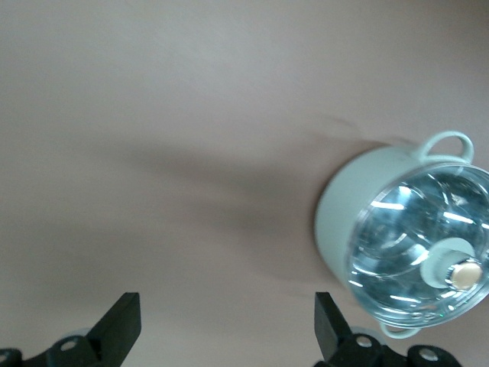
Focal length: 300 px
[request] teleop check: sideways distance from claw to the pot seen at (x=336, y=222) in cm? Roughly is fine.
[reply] Right: 13cm
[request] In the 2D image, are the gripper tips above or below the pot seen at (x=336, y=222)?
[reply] Below
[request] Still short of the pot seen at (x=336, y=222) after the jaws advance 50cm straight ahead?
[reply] No
